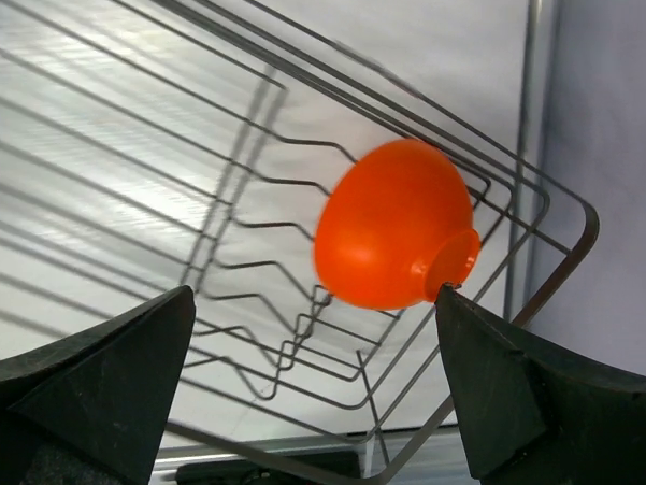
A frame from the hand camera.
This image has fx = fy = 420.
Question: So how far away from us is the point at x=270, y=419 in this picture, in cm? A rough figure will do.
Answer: about 43 centimeters

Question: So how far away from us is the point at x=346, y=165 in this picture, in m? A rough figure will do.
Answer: about 0.31 meters

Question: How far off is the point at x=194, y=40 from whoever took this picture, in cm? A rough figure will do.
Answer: about 27 centimeters

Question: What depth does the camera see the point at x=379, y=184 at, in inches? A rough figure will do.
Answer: about 9 inches

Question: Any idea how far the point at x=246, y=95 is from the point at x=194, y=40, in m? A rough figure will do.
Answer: about 0.05 meters

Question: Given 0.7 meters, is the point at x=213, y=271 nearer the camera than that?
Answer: yes

